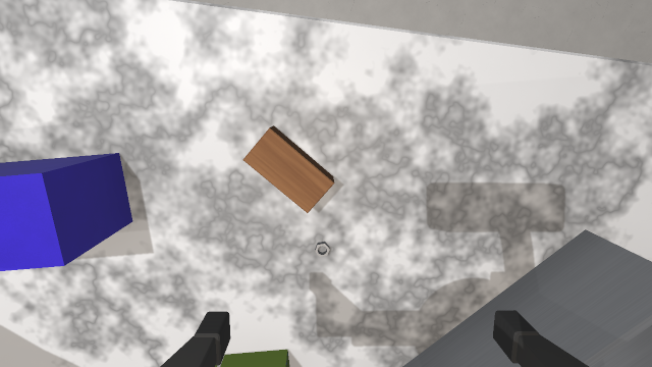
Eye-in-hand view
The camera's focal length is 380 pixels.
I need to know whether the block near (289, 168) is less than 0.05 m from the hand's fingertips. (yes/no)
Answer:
no
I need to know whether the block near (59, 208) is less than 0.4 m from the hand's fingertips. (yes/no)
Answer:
yes
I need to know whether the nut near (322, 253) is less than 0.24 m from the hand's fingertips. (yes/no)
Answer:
yes
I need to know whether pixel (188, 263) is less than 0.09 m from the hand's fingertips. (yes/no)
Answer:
no
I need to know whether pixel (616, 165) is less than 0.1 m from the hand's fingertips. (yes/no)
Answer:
no
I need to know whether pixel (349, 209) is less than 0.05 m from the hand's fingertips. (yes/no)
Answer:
no
